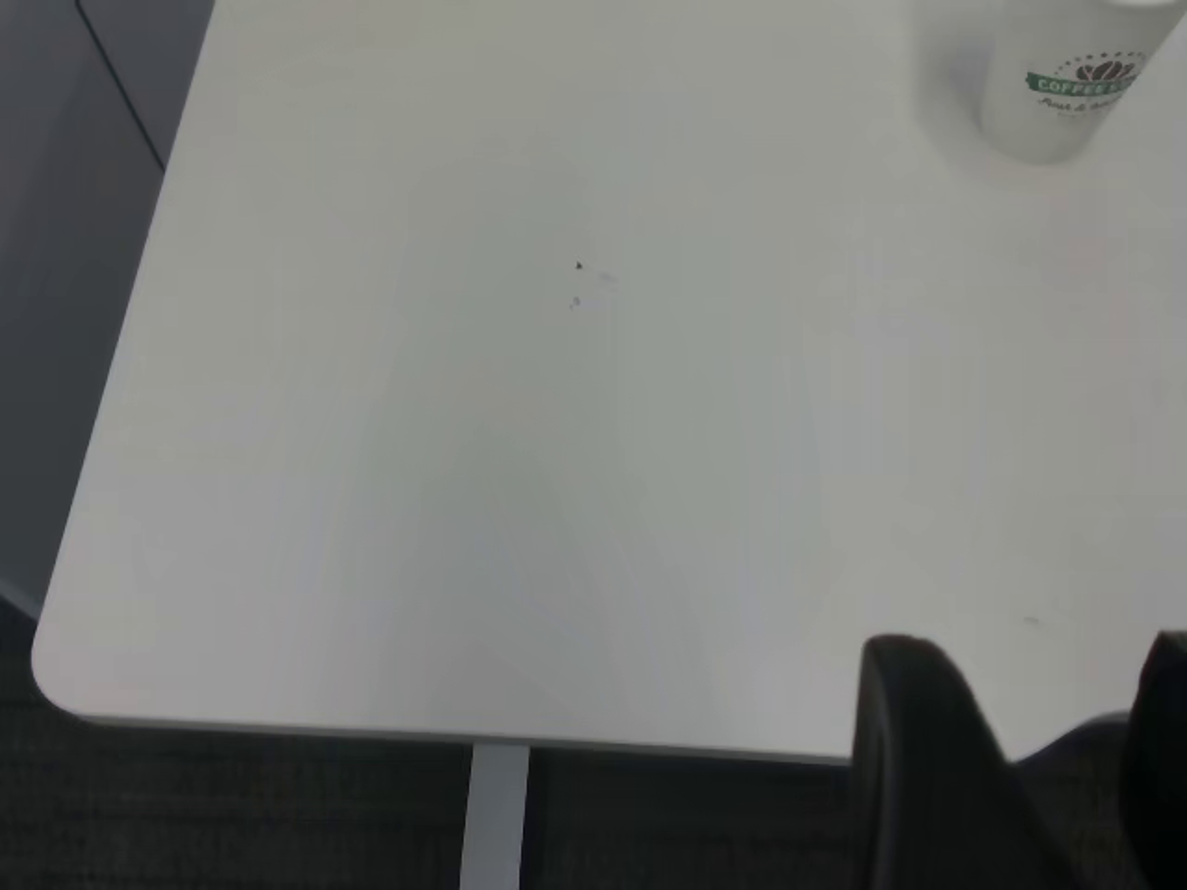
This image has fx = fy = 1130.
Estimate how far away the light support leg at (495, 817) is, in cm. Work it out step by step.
Real span ~ 6.0 cm
Endpoints: (467, 815), (524, 820)
Span in the image = sqrt((524 - 467)**2 + (820 - 815)**2) = 57 px
Distance = focal length * real span / span in the image = 1130 * 6.0 / 57 = 118.9 cm
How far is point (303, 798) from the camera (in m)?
1.213
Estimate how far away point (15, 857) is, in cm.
119.7
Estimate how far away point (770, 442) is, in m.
0.521
